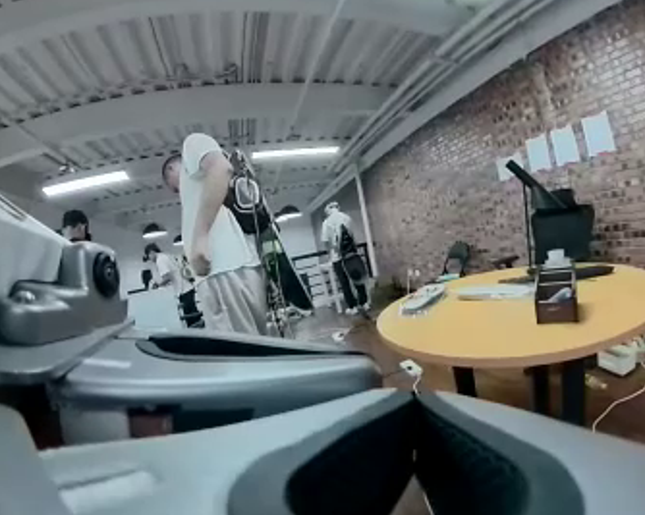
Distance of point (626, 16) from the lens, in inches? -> Roughly 33.9 inches from the viewpoint.
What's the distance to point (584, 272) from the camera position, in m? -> Approximately 0.754 metres.
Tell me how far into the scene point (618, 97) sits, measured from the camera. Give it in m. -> Around 1.121 metres.
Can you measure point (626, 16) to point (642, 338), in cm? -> Looks like 223.1 centimetres.
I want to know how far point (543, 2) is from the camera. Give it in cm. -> I'd say 125.5 centimetres.
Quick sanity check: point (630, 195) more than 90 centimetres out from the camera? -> yes
